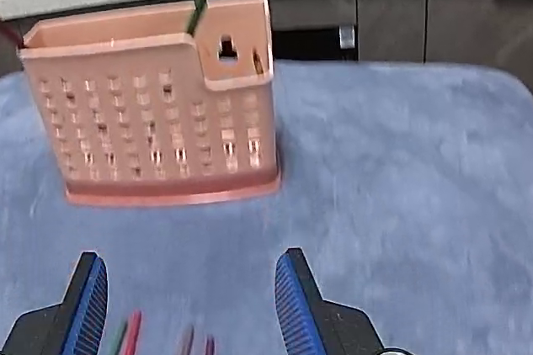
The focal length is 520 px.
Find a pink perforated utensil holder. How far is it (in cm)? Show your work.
Pixel: (151, 114)
Edges: (43, 119), (272, 93)
Apparent span = √((272 - 43)² + (119 - 93)²) = 230 px
Physical span ≈ 17.8 cm
Depth = focal length · physical span / apparent span = 520 · 17.8 / 230 = 40.2 cm
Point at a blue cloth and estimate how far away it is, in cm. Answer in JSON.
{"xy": [437, 205], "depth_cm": 37.6}
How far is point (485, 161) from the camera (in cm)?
40.4
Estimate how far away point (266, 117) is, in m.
0.387
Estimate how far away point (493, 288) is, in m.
0.301
